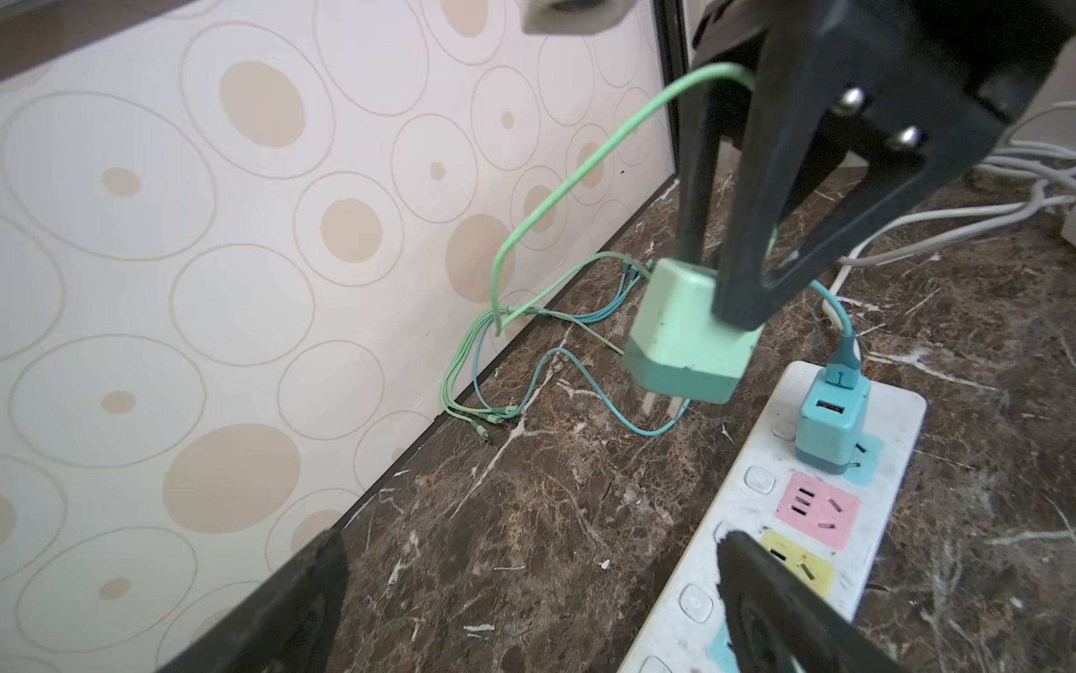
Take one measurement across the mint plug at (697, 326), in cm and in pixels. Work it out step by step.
Real span ≈ 4.5 cm
Endpoints: (674, 396), (716, 272)
Span in pixels = √((716 - 674)² + (396 - 272)²) = 131 px
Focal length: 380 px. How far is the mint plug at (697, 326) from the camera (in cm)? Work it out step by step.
Distance = focal length × real span / span in pixels = 380 × 4.5 / 131 = 13.1 cm
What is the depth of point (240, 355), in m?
0.343
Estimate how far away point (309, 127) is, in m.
0.333
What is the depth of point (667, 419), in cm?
33.4
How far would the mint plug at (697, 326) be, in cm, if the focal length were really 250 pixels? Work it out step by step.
Distance = focal length × real span / span in pixels = 250 × 4.5 / 131 = 8.6 cm
